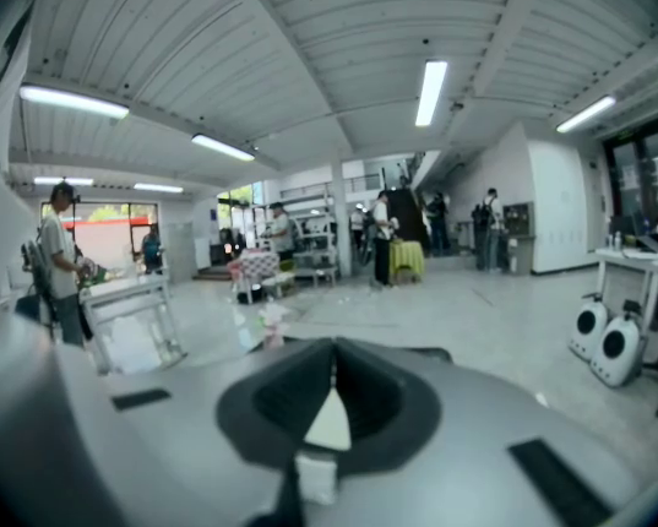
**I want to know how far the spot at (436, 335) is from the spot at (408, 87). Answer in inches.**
About 117.9 inches apart.

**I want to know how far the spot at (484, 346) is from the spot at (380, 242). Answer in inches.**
About 78.0 inches apart.

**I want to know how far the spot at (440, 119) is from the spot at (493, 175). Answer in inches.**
About 71.5 inches apart.

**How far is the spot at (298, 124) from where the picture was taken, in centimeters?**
I'd estimate 237.1 centimeters.

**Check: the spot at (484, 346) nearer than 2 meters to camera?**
Yes

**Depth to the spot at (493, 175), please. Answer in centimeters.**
Roughly 288.7 centimeters from the viewpoint.

